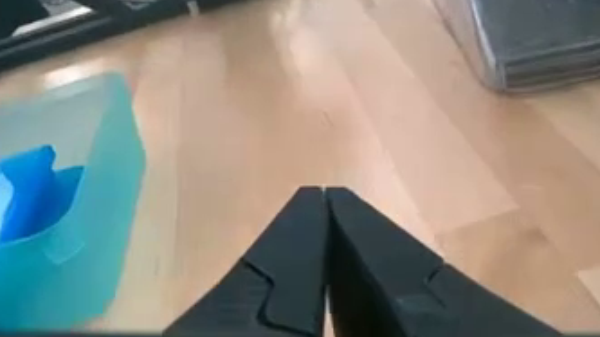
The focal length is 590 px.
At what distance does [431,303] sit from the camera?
0.065 metres

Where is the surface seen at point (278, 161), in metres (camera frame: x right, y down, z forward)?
(-0.015, -0.005, 0.392)

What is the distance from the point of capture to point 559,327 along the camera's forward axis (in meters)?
0.246

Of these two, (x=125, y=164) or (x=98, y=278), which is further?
(x=125, y=164)

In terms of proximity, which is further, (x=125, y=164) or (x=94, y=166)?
(x=125, y=164)

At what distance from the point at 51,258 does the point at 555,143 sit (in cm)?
27.7

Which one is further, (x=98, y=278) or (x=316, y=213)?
(x=98, y=278)

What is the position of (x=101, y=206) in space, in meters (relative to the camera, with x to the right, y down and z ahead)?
(-0.111, 0.021, 0.325)

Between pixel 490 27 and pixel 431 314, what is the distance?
1.150 ft

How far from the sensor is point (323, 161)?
14.95 inches

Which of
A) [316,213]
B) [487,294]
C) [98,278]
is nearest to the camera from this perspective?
[487,294]

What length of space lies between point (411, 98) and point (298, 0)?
0.884ft

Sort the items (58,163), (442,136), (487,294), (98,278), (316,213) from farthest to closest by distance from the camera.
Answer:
(58,163) → (442,136) → (98,278) → (316,213) → (487,294)

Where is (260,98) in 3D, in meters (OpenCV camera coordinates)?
(-0.032, -0.057, 0.471)

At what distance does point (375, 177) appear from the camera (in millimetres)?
353

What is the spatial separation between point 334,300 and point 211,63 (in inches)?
18.88

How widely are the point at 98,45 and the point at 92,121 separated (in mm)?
283

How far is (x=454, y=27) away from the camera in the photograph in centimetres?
46.1

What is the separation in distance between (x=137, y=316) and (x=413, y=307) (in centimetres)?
27.0

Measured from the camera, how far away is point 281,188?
0.368 metres

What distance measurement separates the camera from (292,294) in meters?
0.066

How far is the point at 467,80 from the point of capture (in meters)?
0.415

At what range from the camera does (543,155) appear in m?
0.331
